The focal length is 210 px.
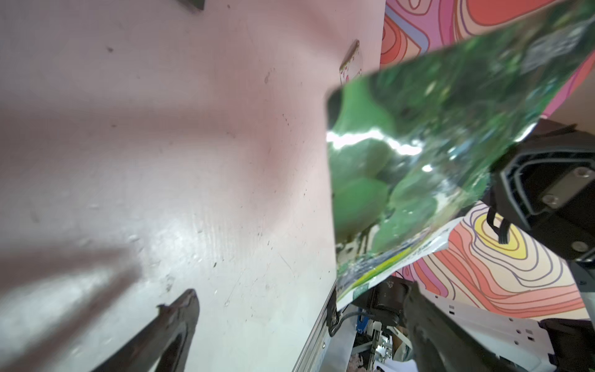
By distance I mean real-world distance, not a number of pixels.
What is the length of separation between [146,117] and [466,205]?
191 mm

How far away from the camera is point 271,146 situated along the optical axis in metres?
0.17

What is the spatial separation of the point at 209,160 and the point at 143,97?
4.2cm

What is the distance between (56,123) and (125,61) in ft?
0.10

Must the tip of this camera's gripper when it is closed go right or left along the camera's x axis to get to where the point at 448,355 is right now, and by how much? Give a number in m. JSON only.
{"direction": "right", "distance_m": 0.048}

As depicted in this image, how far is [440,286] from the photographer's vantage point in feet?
2.32

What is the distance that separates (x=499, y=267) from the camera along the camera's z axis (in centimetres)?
60.7

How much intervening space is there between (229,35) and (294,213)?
0.519ft

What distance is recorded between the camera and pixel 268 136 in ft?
0.55

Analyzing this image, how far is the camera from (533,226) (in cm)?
15.6

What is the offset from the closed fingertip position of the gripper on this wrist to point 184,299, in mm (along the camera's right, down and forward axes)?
(-47, -6, -10)

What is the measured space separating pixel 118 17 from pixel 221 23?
5.2cm

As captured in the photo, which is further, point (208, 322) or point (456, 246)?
point (456, 246)

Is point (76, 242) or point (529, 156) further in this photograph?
point (529, 156)

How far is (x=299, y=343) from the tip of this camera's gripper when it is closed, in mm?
268

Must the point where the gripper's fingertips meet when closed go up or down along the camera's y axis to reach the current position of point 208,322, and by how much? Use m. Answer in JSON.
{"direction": "down", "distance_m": 0.037}

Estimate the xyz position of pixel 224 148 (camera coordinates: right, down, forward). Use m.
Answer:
(-0.046, -0.020, 0.129)

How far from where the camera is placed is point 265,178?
17.1cm

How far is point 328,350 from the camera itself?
1.525ft

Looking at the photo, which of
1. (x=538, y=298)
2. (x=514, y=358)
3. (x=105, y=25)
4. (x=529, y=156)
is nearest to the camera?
(x=105, y=25)

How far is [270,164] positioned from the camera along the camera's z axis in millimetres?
174

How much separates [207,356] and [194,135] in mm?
139

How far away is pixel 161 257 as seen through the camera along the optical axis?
0.343 ft

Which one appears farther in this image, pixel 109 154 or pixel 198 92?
pixel 198 92

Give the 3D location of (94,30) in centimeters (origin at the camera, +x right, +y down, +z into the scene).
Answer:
(-7.1, -4.9, 7.2)

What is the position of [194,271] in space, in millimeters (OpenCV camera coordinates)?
(-62, 49, 124)

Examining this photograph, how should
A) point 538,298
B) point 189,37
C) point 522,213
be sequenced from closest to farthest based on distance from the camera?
point 189,37 → point 522,213 → point 538,298
